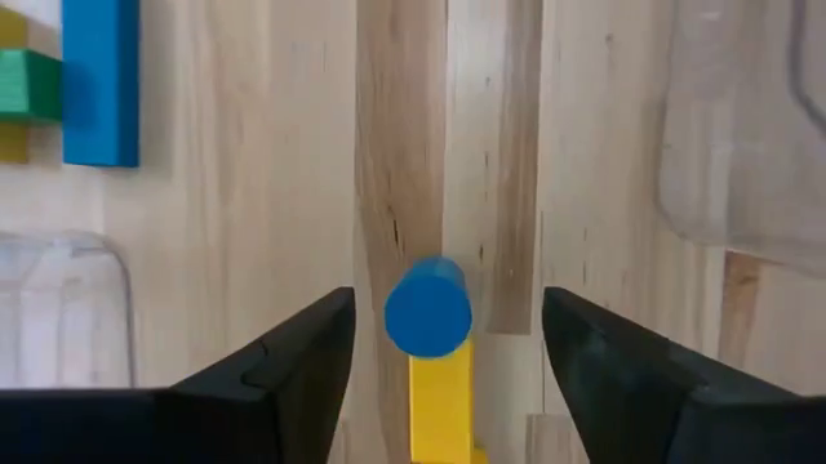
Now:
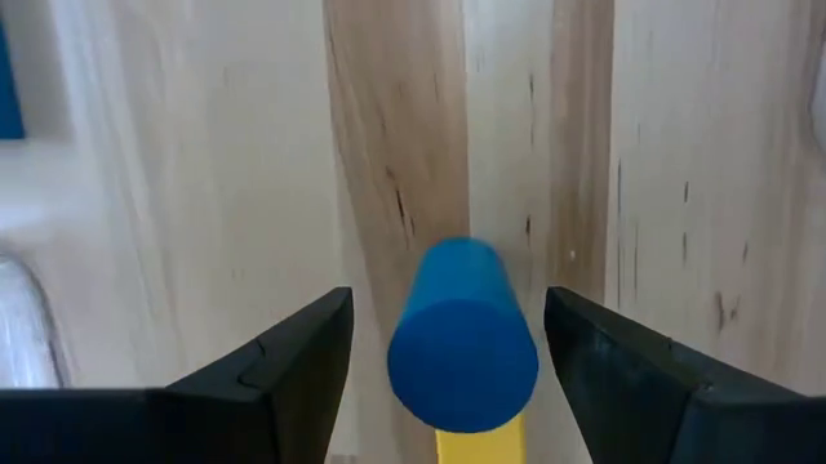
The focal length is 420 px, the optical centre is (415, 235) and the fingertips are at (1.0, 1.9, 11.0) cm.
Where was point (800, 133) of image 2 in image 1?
[652, 202]
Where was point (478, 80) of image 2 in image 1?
[452, 155]
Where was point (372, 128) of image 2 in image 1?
[381, 178]
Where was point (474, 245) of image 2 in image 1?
[444, 262]
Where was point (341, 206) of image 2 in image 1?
[355, 230]
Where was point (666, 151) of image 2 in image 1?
[572, 208]
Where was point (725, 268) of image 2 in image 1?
[611, 287]
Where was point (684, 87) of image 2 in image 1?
[582, 170]
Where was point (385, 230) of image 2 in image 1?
[384, 247]
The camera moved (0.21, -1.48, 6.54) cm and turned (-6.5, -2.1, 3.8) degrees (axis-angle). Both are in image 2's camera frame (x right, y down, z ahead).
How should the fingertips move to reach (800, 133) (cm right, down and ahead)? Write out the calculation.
Match in image 1: (652, 202)
Lens distortion: small
Corrected for the turn = (652, 202) rotated by (6.5, 2.1, -3.8) degrees = (673, 135)
Disparity in x = 673 - 800 = -127 px
Pixels from centre = 673 - 415 = 258 px
Depth = (focal length * move right - pixels from centre * move ahead) / disparity = (420 * 0.21 - 258 * 6.54) / (-127) = (88.2 - 1687.32) / (-127) = -1599.12 / (-127) = 12.6 cm
Right of the camera ≈ 11.7 cm
Down from the camera ≈ -3.1 cm
Offset = (right, down, depth) - fingertips = (11.7, -3.1, 12.6) - (1.0, 1.9, 11.0) = (10.7, -5.0, 1.6) cm
If I closed now, would that point be between the fingertips? no
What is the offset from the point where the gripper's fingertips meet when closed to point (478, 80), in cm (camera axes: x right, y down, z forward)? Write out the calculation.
Match in image 1: (452, 155)
Lens distortion: small
Corrected for the turn = (452, 155) rotated by (6.5, 2.1, -3.8) degrees = (462, 101)
Disparity in y = 101 - 80 = 21 px
Pixels from centre = 101 - 235 = -134 px
Depth = (focal length * move down - pixels from centre * move ahead) / disparity = (420 * (-1.48) - (-134) * 6.54) / 21 = (-621.6 - (-876.36)) / 21 = 254.76 / 21 = 12.1 cm
Right of the camera = (x - centre x) * depth / focal length = (478 - 415) * 12.1 / 420 = 1.8 cm
Down from the camera = (y - centre y) * depth / focal length = (80 - 235) * 12.1 / 420 = -4.5 cm
Offset = (right, down, depth) - fingertips = (1.8, -4.5, 12.1) - (1.0, 1.9, 11.0) = (0.8, -6.4, 1.1) cm
If I closed now, would that point be between the fingertips? no
